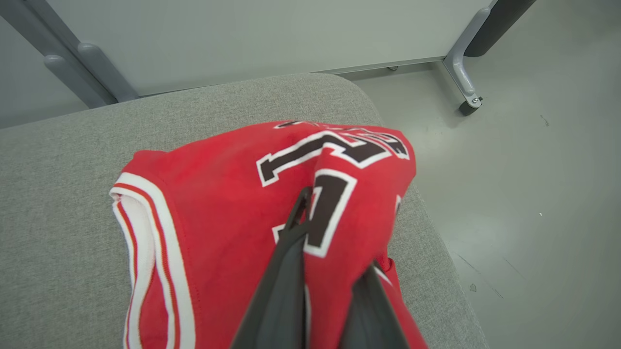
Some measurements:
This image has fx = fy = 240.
Query: What depth does the camera see the surface at x=116, y=21 at?
A: 32.5 in
B: 15.9 in
C: 11.1 in
D: 22.7 in
Result: B
Query: Length of the straight line joining the surface at x=116, y=21 and the surface at x=209, y=20?
A: 3.0 in
B: 13.2 in
C: 6.3 in
Result: C
Query: dist the surface at x=511, y=256 to the surface at x=55, y=96?
A: 11.3 in
B: 45.6 in
C: 22.7 in
Result: B
Query: Along the viewing direction, how far away is the surface at x=133, y=57?
A: 37.7 in
B: 18.6 in
C: 4.5 in
D: 9.2 in
Result: B
Query: Which is nearer to us in this shot, the surface at x=511, y=256 or the surface at x=56, y=141?
A: the surface at x=56, y=141
B: the surface at x=511, y=256
Result: A
Query: Estimate the distance from the camera to the surface at x=55, y=96.
A: 18.8 in
B: 11.4 in
Result: A
Query: For this image, determine the depth of the surface at x=531, y=262.
A: 52.3 in
B: 11.5 in
C: 24.6 in
D: 5.4 in
Result: C
Query: Please verify whether the lens is less than 9 in from the surface at x=209, y=20.
A: No
B: Yes
Result: A
